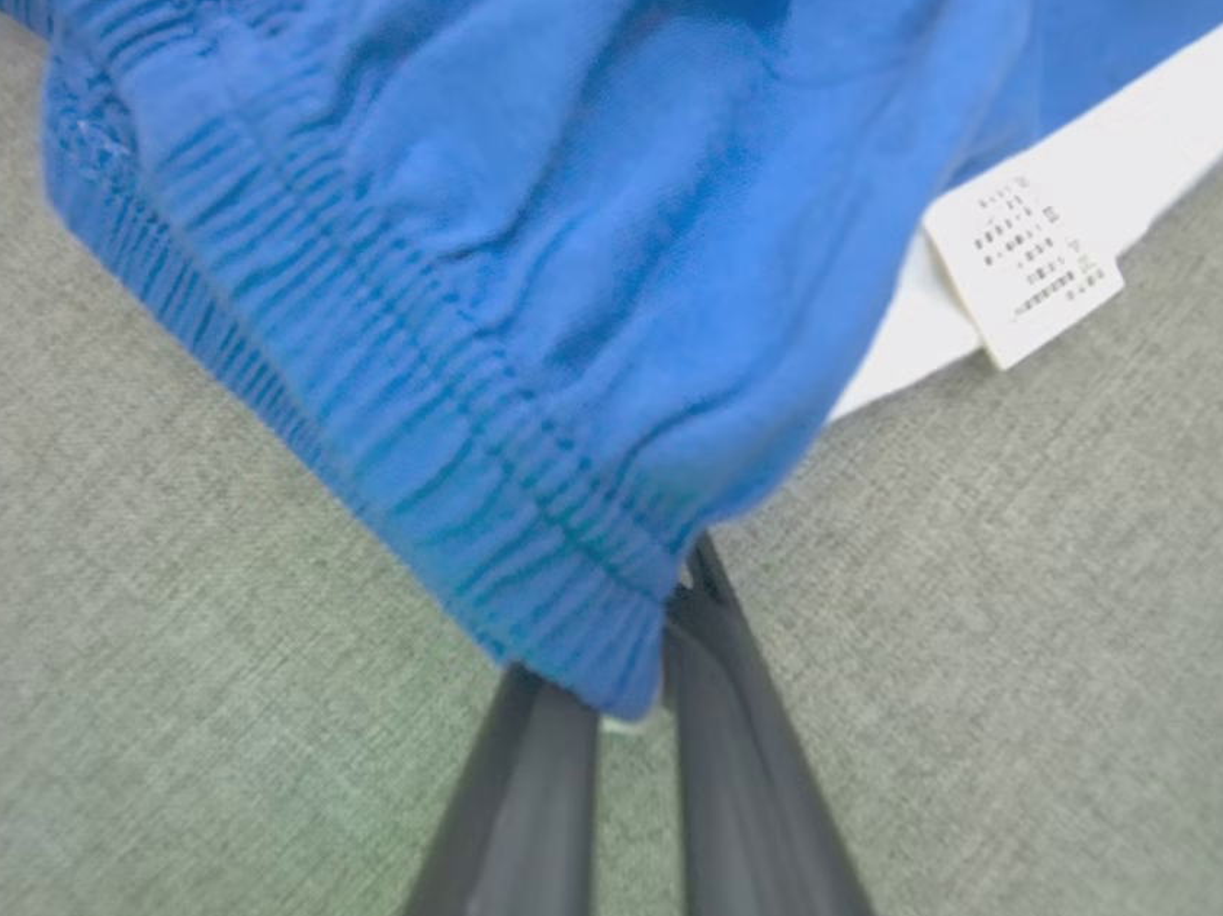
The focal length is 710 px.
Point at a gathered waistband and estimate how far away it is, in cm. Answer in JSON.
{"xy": [379, 385], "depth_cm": 8.5}
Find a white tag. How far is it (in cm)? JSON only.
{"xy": [1027, 262], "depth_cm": 10.5}
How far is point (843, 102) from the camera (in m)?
0.103
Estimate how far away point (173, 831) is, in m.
0.101
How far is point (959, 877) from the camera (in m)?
0.102
